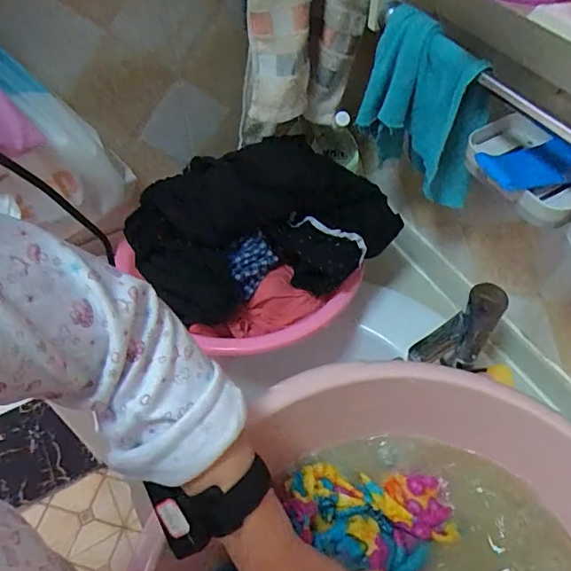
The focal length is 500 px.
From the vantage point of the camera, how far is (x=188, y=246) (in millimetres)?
630

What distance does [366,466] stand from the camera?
1.757ft

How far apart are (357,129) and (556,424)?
0.387m

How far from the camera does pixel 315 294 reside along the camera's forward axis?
0.658 m

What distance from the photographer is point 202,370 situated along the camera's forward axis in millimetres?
344

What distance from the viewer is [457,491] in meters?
0.511

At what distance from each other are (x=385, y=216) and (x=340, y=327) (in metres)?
0.192

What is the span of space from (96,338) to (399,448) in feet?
1.241

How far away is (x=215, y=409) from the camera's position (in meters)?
0.341

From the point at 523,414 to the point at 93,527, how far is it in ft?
3.755

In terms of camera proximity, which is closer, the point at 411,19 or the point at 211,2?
the point at 411,19

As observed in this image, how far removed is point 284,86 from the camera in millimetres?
566

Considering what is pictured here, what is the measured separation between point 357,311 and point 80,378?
1.728 feet

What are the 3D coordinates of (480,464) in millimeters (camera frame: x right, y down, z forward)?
(204, 188, 524)

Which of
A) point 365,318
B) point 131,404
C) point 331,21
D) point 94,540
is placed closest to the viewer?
point 131,404

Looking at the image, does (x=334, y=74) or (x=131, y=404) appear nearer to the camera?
(x=131, y=404)

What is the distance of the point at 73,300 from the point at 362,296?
0.557 metres

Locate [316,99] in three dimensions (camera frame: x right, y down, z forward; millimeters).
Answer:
(39, -230, 618)

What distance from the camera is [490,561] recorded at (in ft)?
1.555

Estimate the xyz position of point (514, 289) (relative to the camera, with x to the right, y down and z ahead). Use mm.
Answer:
(313, 5, 682)

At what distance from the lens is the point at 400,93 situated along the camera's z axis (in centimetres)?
55.3

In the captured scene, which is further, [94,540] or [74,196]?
[94,540]

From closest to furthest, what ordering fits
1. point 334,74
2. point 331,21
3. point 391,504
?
point 391,504 < point 331,21 < point 334,74
